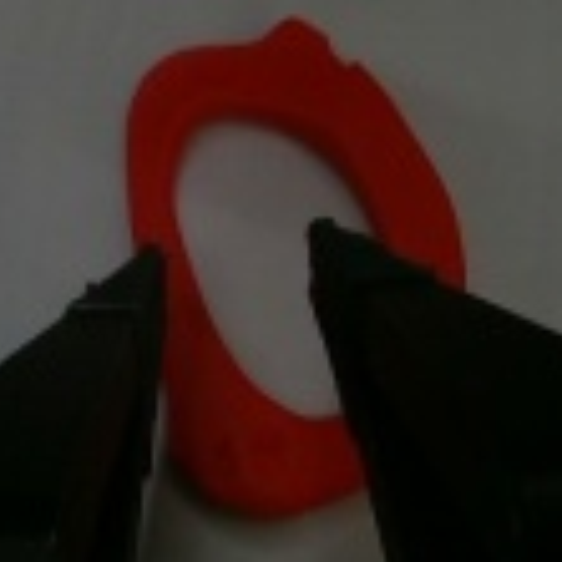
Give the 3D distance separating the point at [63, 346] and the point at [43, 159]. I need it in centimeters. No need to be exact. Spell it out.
Nine centimetres
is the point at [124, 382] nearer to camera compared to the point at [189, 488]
Yes
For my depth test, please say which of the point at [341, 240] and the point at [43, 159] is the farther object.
The point at [43, 159]
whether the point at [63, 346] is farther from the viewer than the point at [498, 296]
No
